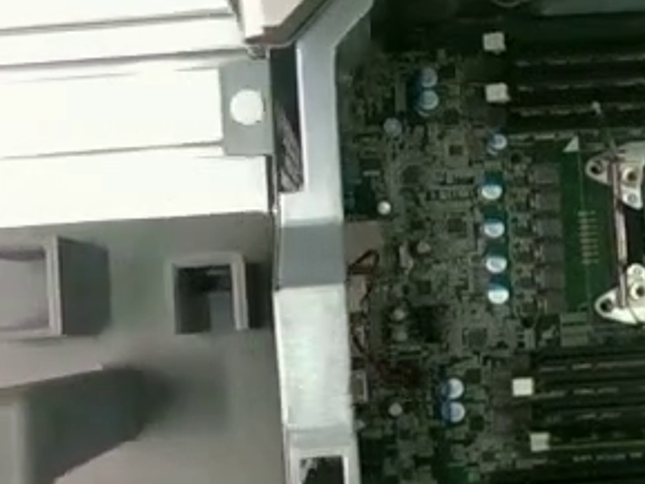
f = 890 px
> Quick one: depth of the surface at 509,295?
Around 352 mm.
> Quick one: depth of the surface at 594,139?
Around 355 mm.
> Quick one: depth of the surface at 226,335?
Around 368 mm.
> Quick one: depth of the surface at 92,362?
Around 369 mm.
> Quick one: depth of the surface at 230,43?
Around 382 mm.
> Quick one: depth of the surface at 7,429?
Around 230 mm.
